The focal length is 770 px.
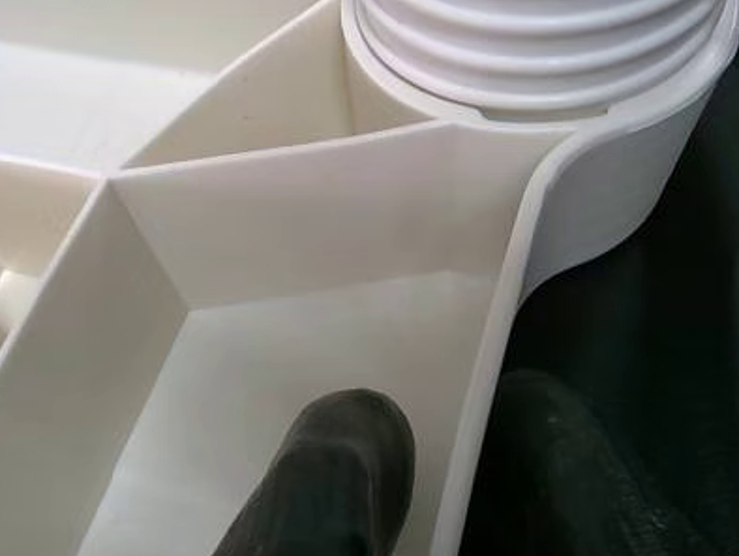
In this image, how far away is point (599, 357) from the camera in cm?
11.6

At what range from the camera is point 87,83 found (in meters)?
0.177

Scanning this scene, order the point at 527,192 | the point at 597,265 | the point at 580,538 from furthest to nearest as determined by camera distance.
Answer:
1. the point at 597,265
2. the point at 527,192
3. the point at 580,538

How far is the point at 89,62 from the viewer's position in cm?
17.9

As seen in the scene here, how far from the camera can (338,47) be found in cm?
12.9

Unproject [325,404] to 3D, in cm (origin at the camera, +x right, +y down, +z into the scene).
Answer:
(-0.6, 1.7, 9.9)

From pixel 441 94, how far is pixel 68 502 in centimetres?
8.4

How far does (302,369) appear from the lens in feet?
0.428

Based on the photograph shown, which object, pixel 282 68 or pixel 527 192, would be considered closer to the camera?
pixel 527 192

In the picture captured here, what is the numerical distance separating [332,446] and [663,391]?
59 mm

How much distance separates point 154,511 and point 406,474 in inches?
1.95

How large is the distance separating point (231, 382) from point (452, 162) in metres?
0.056

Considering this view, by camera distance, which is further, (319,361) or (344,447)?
(319,361)

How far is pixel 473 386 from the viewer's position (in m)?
0.078

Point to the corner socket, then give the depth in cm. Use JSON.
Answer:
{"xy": [619, 186], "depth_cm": 10.2}

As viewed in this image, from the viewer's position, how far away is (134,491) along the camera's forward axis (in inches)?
4.88

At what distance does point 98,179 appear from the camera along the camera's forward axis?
4.79 inches

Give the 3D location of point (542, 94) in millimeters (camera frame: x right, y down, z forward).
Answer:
(22, -22, 94)
